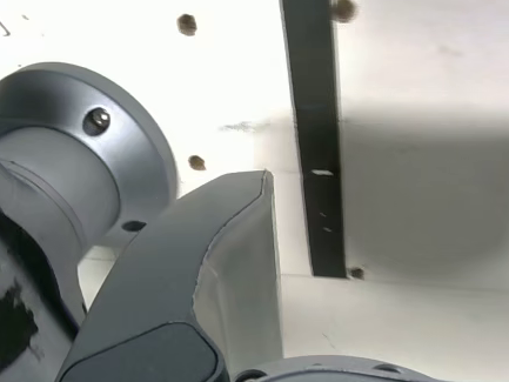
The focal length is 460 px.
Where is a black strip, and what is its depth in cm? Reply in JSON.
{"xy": [306, 5], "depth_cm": 17.4}
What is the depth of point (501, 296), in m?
0.237
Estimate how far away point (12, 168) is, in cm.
18.3
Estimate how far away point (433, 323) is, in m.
0.261
